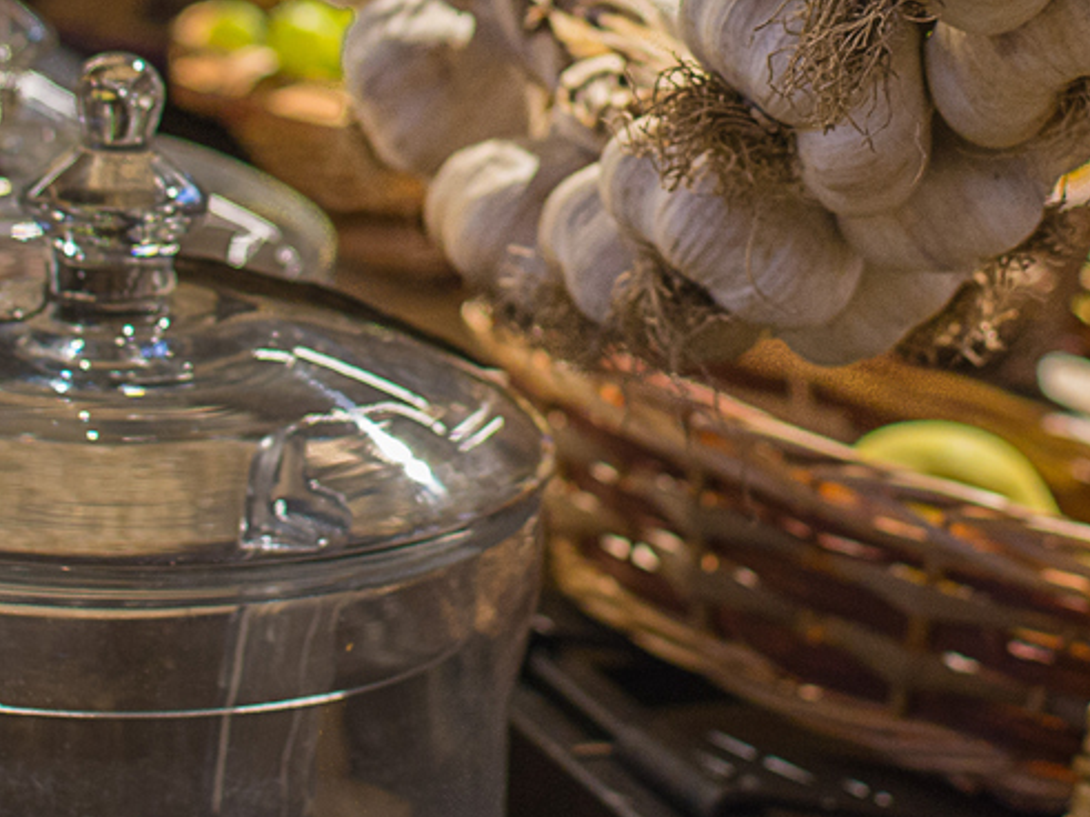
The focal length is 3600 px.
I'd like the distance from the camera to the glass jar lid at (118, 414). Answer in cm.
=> 79.8 centimeters.
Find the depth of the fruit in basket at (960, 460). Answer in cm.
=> 117.0 centimeters.
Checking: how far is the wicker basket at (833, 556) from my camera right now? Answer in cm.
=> 99.6 centimeters.
